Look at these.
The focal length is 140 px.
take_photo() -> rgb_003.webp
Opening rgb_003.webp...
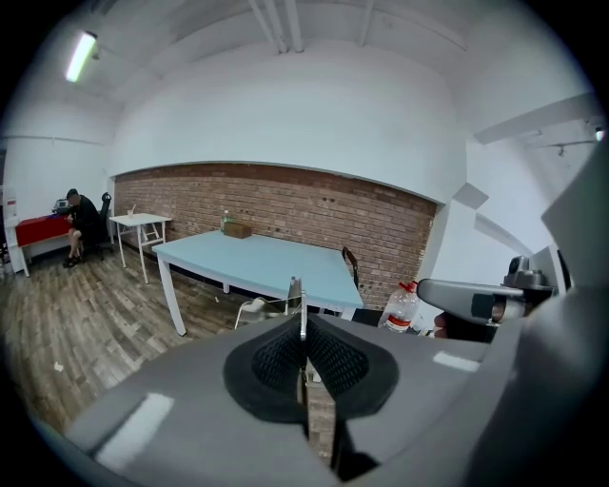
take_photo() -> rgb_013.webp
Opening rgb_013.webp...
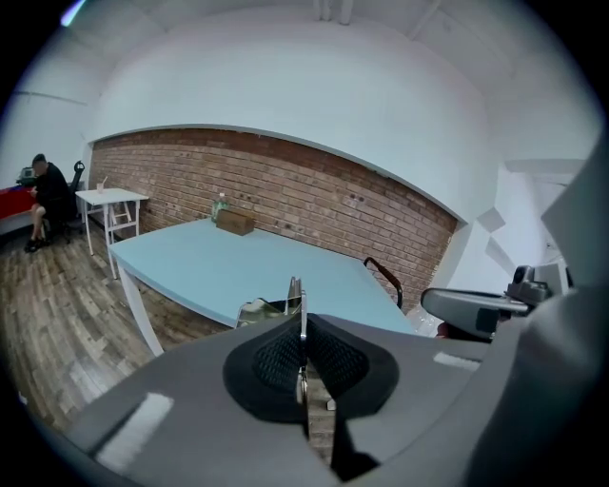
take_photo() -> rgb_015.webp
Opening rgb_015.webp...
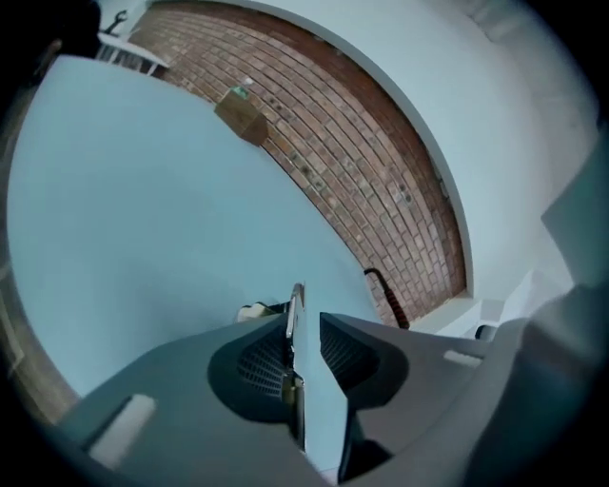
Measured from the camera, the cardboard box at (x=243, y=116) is 0.38 meters away.
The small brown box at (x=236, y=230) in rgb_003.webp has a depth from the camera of 1.11 meters.
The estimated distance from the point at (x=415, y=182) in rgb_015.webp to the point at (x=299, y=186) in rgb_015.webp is 0.63 meters.
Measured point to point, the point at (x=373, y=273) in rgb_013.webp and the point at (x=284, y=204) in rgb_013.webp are 0.92 meters apart.
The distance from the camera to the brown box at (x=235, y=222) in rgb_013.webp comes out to 0.78 meters.
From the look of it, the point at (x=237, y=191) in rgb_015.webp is 0.21 meters from the camera.
